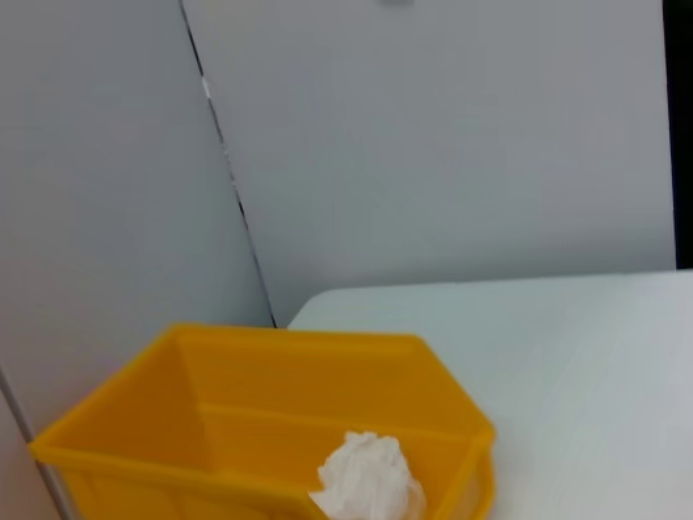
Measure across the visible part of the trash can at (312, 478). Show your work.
Real span ≈ 24.3 cm
Edges: (57, 467), (494, 487)
Span in the image = sqrt((494 - 57)^2 + (487 - 467)^2) = 437 px
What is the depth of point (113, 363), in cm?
57.6
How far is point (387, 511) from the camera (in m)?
0.41
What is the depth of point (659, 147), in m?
0.68
